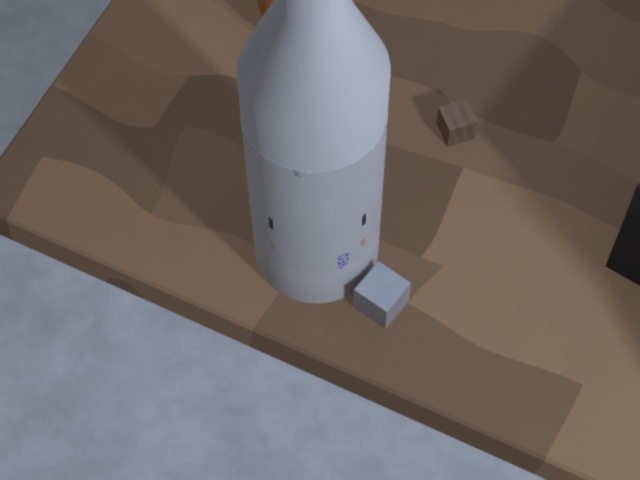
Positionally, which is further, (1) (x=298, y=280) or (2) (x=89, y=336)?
(2) (x=89, y=336)

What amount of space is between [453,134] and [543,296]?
119 mm

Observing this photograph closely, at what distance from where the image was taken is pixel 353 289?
80.0 cm

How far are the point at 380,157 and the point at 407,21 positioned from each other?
0.757 ft

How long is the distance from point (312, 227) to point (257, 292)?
3.93 inches

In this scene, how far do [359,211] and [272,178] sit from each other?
5.9 cm

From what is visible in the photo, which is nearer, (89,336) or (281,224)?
(281,224)

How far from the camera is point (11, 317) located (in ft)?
5.744

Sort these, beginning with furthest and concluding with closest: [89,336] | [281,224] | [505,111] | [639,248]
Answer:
[89,336] > [505,111] > [639,248] > [281,224]

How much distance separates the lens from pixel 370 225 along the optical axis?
74.8 cm

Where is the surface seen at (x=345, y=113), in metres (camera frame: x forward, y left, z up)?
(0.634, -0.012, 0.060)

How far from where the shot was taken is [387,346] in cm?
78.6

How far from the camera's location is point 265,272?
0.798m

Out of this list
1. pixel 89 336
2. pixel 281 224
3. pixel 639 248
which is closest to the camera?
pixel 281 224

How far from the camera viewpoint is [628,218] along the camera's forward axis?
0.756 meters

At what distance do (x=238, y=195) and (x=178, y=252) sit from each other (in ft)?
0.177

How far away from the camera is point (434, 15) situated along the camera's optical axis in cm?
90.4

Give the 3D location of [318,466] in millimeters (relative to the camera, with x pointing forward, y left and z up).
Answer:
(1650, 2, -281)

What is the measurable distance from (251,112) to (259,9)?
0.789 ft

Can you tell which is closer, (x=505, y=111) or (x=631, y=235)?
(x=631, y=235)

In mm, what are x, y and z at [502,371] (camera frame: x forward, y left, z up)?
(778, -107, -77)

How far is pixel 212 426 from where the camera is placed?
1.676 m

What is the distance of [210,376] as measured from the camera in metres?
1.709
